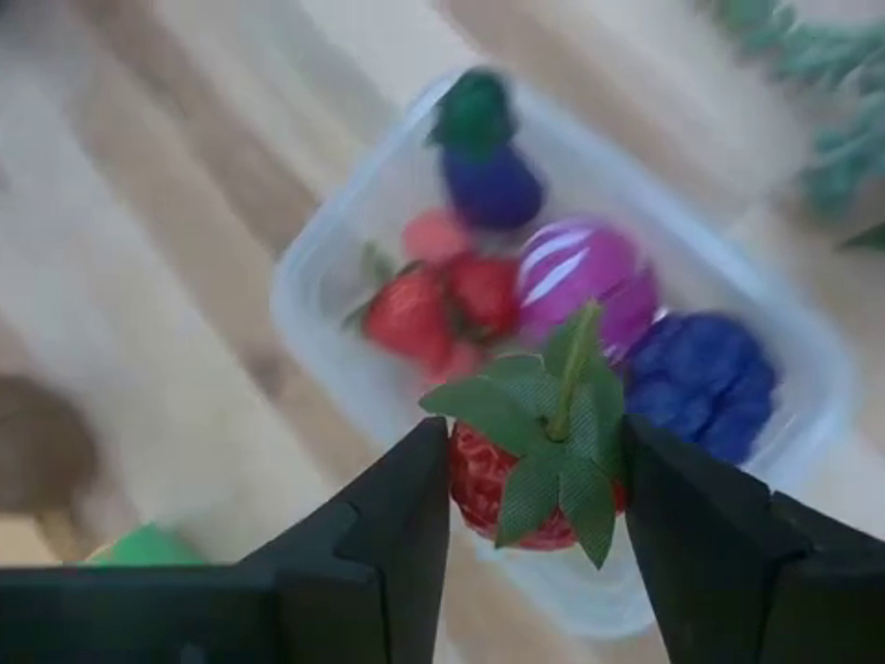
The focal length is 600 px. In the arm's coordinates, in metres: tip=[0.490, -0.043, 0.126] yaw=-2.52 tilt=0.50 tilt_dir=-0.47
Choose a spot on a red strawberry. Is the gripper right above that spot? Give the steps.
Red strawberry: at (520, 484)
Going straight down, the gripper lands at: (536, 437)
Error right in the picture ≈ 0.000 m
Error up in the picture ≈ -0.006 m
Picture right, in the arm's axes = (cos(yaw), sin(yaw)) = (cos(-2.52), sin(-2.52)) = (-0.813, -0.582)
Picture up, in the arm's axes = (-sin(yaw), cos(yaw)) = (0.582, -0.813)
Move = error right × picture right + error up × picture up = 0.000 × (-0.813, -0.582) + (-0.006) × (0.582, -0.813) = (-0.003, 0.005) m
New position = tip + move = (0.490, -0.043) + (-0.003, 0.005) = (0.487, -0.038) m
Distance to move = √((-0.003)² + 0.005²) = 0.006 m
Lined up (within 0.02 m)? 0.006 < 0.02, so yes
